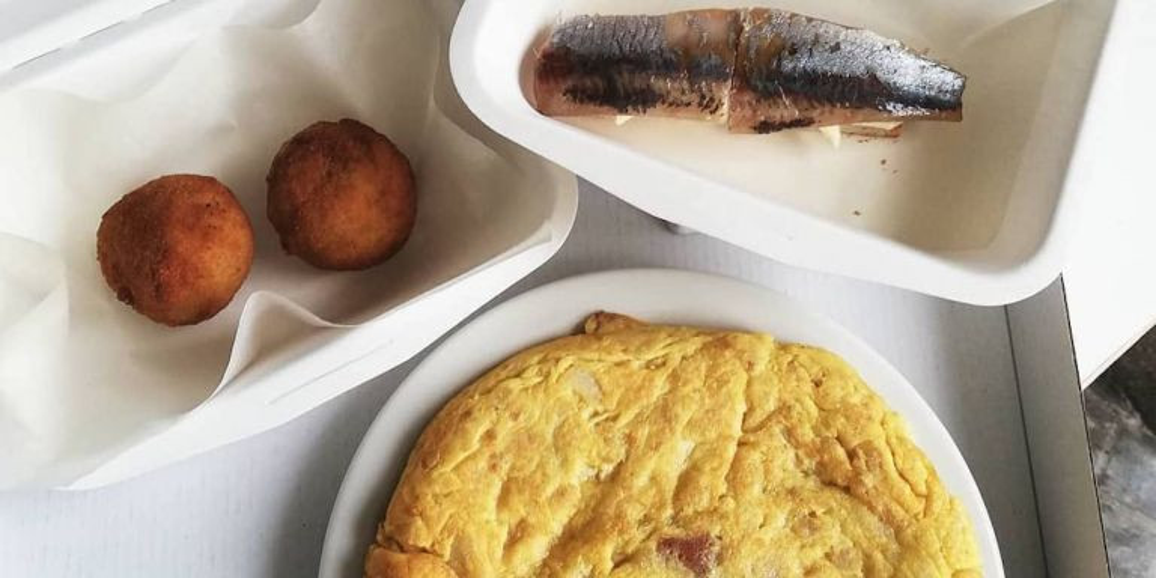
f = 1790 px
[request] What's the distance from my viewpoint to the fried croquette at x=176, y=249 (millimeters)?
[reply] The camera is separated from the fried croquette at x=176, y=249 by 553 mm.
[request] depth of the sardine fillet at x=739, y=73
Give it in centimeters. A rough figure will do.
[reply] The sardine fillet at x=739, y=73 lies at roughly 55 cm from the camera.
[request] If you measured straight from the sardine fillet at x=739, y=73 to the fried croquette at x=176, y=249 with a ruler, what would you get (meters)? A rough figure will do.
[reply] The sardine fillet at x=739, y=73 and the fried croquette at x=176, y=249 sit about 0.18 m from each other.
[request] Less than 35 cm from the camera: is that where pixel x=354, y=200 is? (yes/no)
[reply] No
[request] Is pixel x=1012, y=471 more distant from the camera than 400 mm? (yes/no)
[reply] Yes
